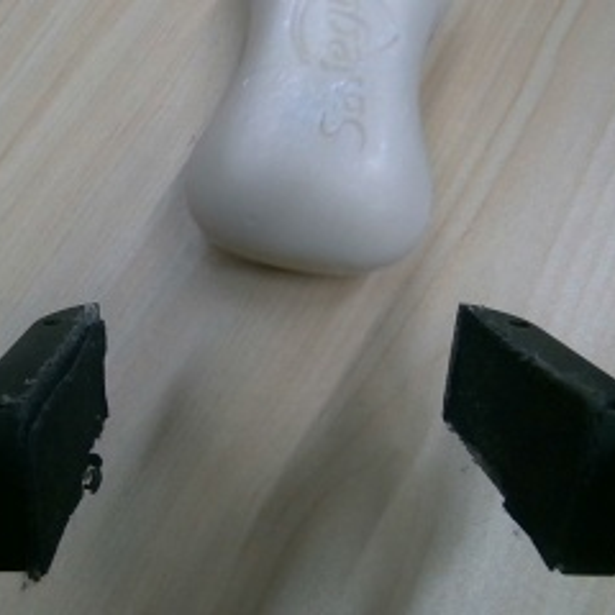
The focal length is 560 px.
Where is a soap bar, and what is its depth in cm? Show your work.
Pixel: (316, 142)
Opposite edges: (212, 124), (424, 140)
Apparent size = sqrt((424 - 212)^2 + (140 - 124)^2) = 213 px
Physical size ≈ 4.4 cm
Distance from the camera = focal length * physical size / apparent size = 560 * 4.4 / 213 = 11.6 cm
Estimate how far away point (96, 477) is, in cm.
12.5
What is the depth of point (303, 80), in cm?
11.2
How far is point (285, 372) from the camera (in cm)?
13.0
